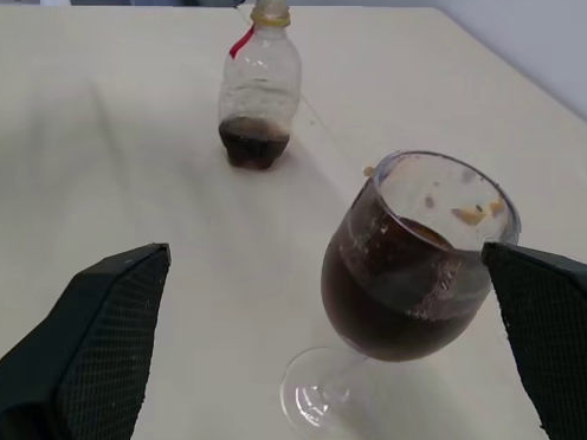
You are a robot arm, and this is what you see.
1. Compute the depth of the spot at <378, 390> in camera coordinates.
The camera is 291 millimeters from the spot at <378, 390>.
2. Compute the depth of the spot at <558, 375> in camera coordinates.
The camera is 78 millimeters from the spot at <558, 375>.
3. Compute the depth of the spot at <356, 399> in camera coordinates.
The camera is 286 millimeters from the spot at <356, 399>.
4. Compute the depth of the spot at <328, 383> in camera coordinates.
The camera is 290 millimeters from the spot at <328, 383>.
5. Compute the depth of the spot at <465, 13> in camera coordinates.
The camera is 749 millimeters from the spot at <465, 13>.
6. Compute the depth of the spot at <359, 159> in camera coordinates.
The camera is 455 millimeters from the spot at <359, 159>.
